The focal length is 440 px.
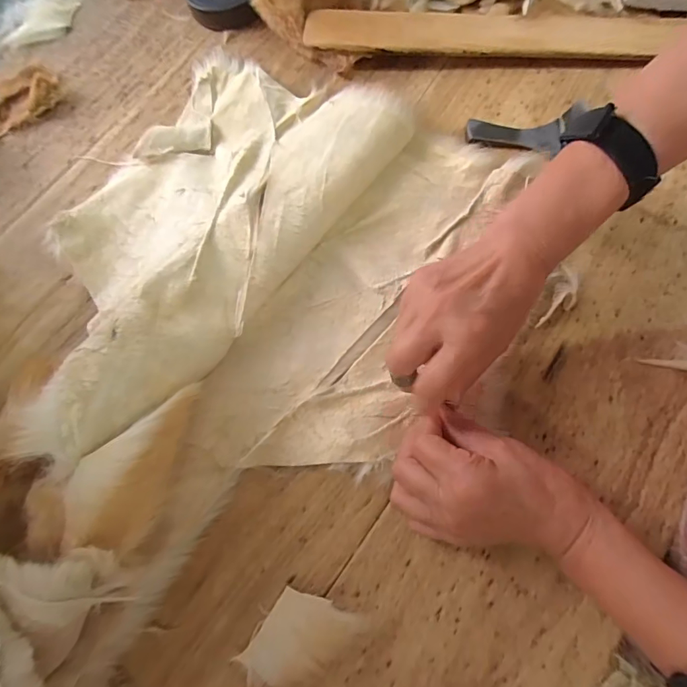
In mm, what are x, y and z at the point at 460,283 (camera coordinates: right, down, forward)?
(76, -40, 279)

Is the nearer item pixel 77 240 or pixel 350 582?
pixel 350 582

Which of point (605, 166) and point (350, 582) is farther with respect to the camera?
point (350, 582)

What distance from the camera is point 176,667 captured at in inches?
12.23

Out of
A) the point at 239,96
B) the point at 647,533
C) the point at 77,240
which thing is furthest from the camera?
the point at 239,96

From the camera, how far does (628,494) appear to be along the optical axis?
30.4cm

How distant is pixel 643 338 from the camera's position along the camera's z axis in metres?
0.337

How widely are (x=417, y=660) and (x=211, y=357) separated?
251mm

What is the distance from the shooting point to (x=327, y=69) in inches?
17.85

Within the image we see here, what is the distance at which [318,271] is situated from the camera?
1.264ft

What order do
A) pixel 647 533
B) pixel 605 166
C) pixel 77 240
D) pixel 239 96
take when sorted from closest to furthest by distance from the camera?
pixel 605 166, pixel 647 533, pixel 77 240, pixel 239 96

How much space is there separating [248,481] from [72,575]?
4.41 inches

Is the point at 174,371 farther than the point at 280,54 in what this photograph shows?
No

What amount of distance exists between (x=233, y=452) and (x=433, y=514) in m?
0.155

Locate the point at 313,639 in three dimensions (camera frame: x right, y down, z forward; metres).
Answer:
(-0.018, 0.191, 0.294)

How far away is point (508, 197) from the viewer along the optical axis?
14.98 inches

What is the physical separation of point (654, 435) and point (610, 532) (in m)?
0.107

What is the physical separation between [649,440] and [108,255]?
0.470 meters

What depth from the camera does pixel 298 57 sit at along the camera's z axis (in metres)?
0.467

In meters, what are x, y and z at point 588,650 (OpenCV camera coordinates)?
(0.160, 0.199, 0.280)

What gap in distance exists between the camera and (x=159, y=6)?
20.26 inches

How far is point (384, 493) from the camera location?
12.78 inches

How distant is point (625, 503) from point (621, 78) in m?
0.413
